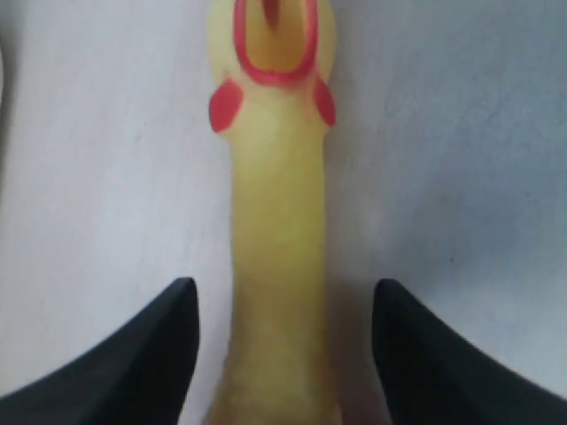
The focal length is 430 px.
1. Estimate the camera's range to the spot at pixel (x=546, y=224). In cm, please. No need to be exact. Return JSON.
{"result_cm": 12}
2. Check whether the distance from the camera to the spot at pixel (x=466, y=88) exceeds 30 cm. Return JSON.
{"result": false}
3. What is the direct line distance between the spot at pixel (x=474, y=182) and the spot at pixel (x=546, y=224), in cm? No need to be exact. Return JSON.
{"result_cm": 2}
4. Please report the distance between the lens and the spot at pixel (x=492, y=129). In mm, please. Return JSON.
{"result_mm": 131}
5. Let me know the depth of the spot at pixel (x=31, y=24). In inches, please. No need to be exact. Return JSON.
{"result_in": 8}
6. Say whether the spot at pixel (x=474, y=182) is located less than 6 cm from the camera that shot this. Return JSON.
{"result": false}
